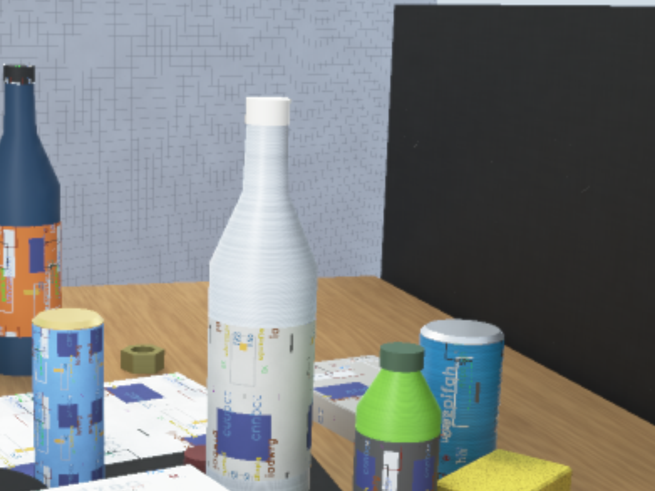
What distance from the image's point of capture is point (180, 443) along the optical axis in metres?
1.060

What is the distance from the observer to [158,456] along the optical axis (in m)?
1.026

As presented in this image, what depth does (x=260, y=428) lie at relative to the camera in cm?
86.5

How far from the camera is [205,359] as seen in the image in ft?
4.352

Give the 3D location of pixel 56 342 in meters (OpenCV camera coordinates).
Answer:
(-0.197, 0.071, 0.910)

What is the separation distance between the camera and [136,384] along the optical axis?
1.224m

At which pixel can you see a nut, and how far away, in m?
[143, 359], 1.261 m

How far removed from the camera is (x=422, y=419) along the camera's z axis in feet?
2.728

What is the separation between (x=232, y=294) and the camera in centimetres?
85.3

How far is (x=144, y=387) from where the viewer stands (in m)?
1.214
